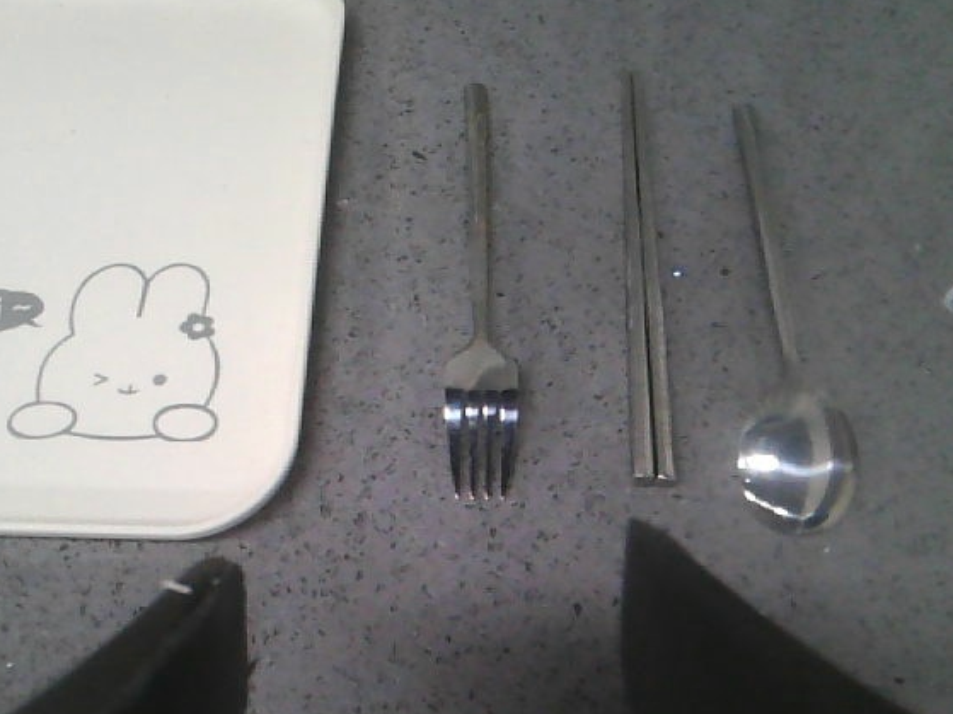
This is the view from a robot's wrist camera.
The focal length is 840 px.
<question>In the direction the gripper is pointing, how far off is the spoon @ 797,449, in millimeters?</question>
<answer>Roughly 151 mm.</answer>
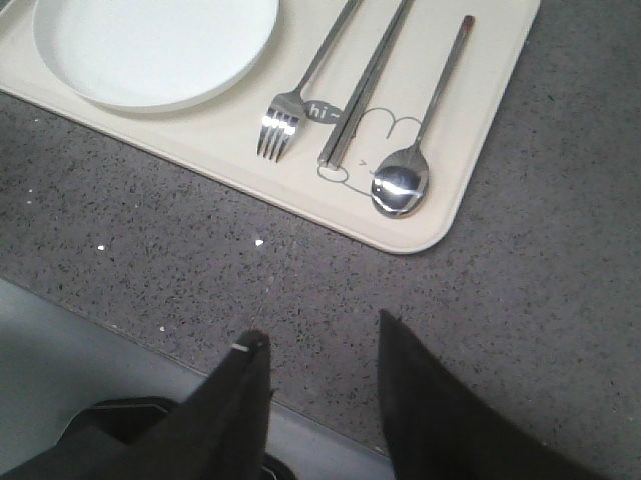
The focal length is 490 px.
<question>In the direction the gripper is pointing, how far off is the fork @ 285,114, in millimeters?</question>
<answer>Roughly 258 mm.</answer>
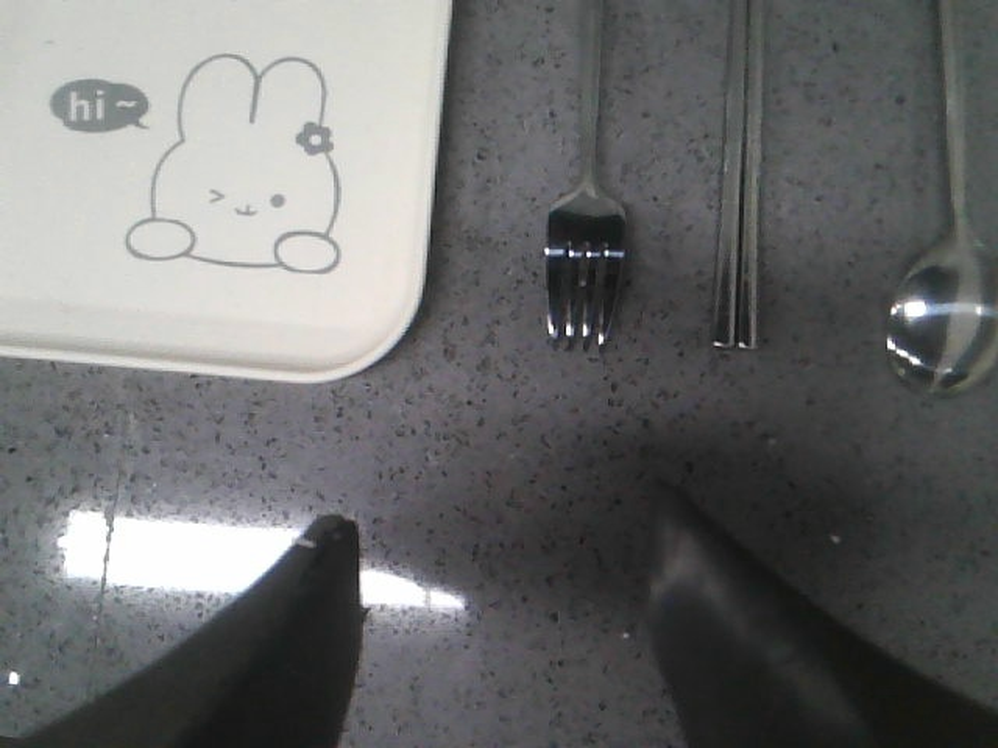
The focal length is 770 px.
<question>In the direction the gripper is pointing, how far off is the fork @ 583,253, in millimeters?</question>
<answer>Roughly 137 mm.</answer>
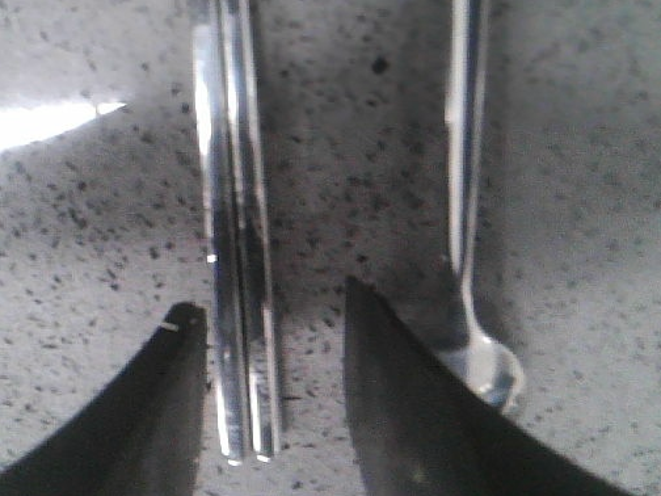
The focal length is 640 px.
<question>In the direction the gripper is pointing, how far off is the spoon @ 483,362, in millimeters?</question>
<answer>Roughly 29 mm.</answer>
